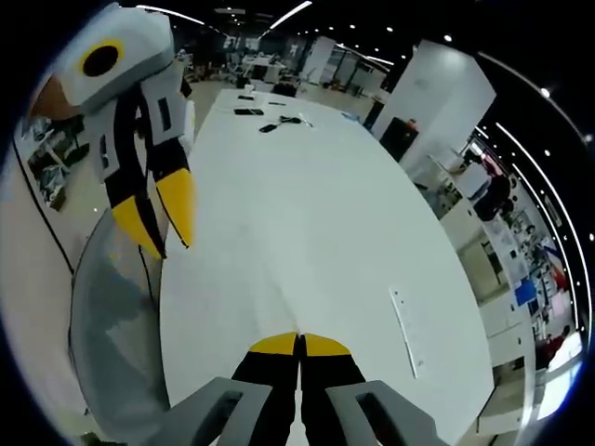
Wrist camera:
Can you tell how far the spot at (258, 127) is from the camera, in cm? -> 81.7
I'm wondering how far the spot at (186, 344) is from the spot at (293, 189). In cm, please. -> 52.7
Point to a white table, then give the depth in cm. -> (307, 204), 59.6 centimetres
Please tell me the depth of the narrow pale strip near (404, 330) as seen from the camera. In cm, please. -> 44.6
